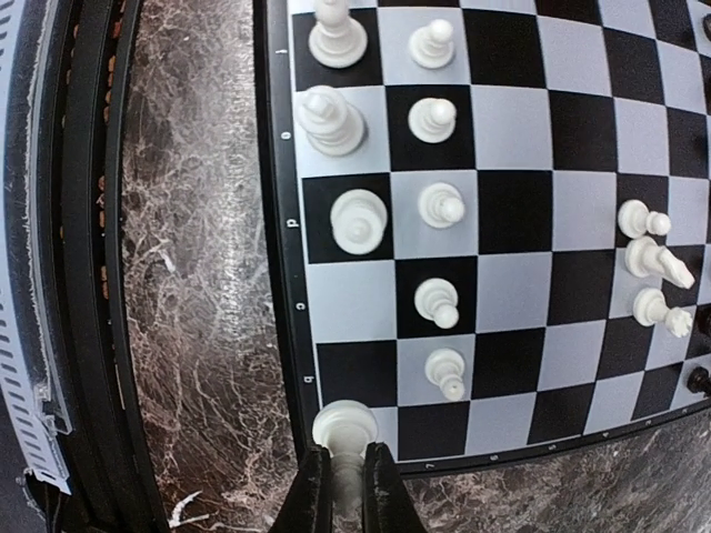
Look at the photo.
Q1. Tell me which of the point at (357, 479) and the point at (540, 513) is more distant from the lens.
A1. The point at (540, 513)

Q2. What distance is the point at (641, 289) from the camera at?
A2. 0.135 metres

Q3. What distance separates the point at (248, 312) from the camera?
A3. 0.162 metres

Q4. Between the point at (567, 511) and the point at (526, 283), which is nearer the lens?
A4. The point at (526, 283)

